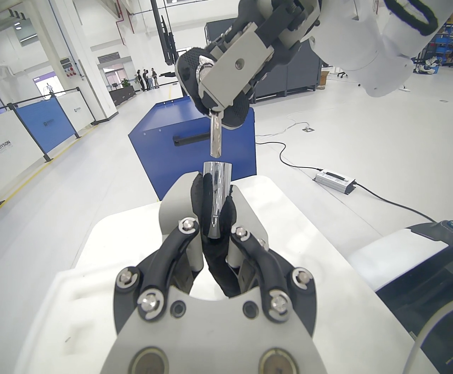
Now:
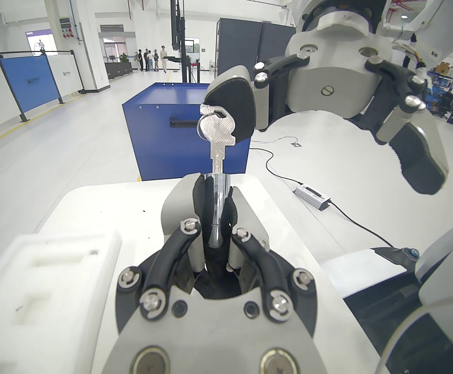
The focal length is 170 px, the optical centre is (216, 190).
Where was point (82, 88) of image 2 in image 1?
[94, 119]
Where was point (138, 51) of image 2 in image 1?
[137, 73]
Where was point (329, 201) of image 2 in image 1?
[354, 183]
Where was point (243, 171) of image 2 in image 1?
[254, 172]
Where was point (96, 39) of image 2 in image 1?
[97, 71]
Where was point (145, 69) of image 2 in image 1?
[146, 89]
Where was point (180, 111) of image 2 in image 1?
[183, 128]
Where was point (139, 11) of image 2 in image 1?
[130, 35]
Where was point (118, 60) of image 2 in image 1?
[120, 86]
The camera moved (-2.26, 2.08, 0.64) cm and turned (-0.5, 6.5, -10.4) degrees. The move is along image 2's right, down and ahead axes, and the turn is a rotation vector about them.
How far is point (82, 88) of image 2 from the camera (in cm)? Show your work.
Same point in image 1: (94, 119)
Lens distortion: too large to triangulate
Depth ~ 467.3 cm
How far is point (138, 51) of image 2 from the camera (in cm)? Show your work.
Same point in image 1: (137, 73)
Lens distortion: too large to triangulate
Depth ~ 557.5 cm
